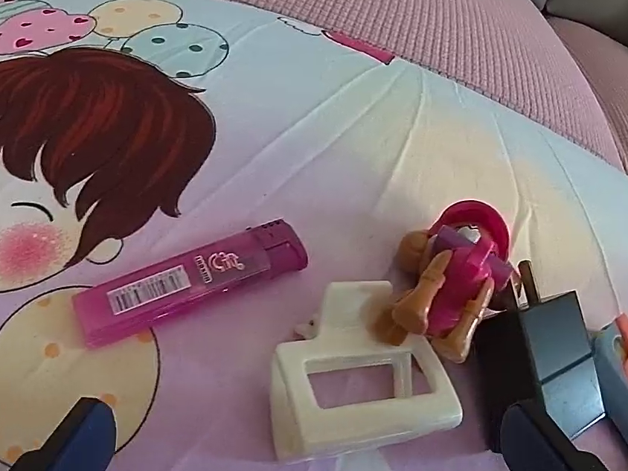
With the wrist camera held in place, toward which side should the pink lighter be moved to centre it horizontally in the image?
right
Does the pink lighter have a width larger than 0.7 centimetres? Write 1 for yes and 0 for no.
1
